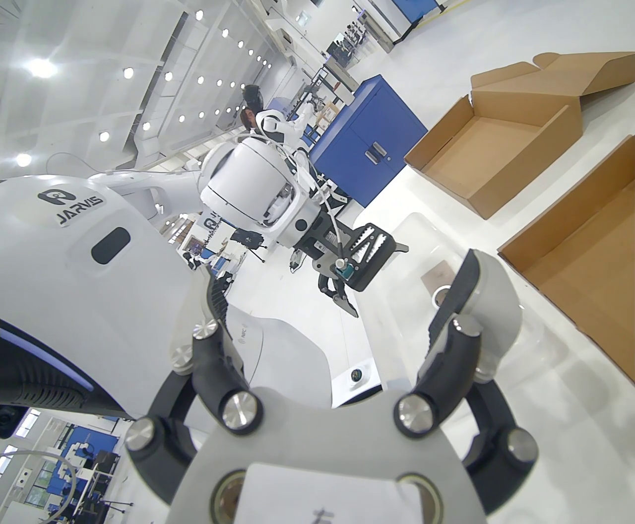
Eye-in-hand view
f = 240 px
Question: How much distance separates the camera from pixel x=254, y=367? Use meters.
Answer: It's roughly 0.352 meters from the lens.

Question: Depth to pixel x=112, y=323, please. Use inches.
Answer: Its depth is about 10.1 inches.

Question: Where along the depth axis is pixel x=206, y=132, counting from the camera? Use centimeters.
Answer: 608.0 centimeters.

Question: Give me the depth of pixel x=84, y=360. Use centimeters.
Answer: The depth is 23.4 centimeters.

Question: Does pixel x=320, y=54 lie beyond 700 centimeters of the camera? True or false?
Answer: False

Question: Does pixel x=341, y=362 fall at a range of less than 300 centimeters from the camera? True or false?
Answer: True

